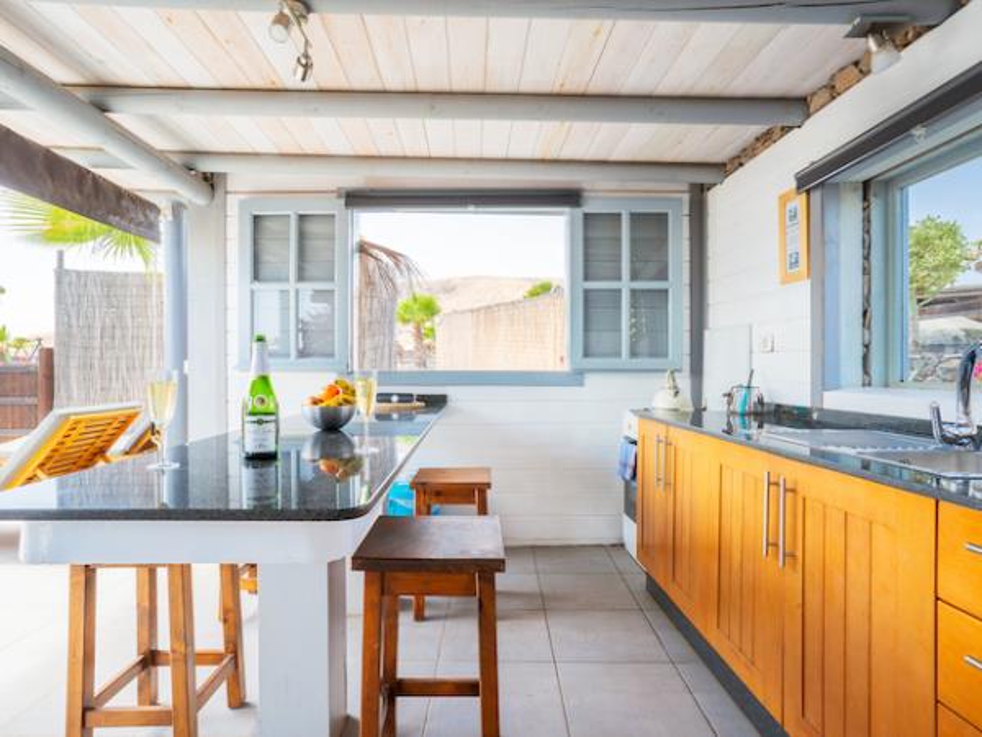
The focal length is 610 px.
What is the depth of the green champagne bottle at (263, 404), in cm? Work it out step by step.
Endpoints: (259, 333), (259, 460)
True size ≈ 34.7 cm
Size in pixels = 460 - 333 = 127 px
Distance = focal length · true size / size in pixels = 610 · 34.7 / 127 = 166.7 cm
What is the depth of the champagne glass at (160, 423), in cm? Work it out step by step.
Endpoints: (162, 371), (162, 472)
True size ≈ 23.9 cm
Size in pixels = 472 - 371 = 101 px
Distance = focal length · true size / size in pixels = 610 · 23.9 / 101 = 144.3 cm
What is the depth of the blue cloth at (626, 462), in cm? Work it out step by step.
Endpoints: (628, 438), (626, 482)
True size ≈ 25.7 cm
Size in pixels = √((628 - 626)² + (482 - 438)²) = 44 px
Distance = focal length · true size / size in pixels = 610 · 25.7 / 44 = 356.3 cm
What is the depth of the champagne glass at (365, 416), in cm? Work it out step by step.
Endpoints: (366, 369), (365, 454)
True size ≈ 26.4 cm
Size in pixels = √((366 - 365)² + (454 - 369)²) = 85 px
Distance = focal length · true size / size in pixels = 610 · 26.4 / 85 = 189.5 cm
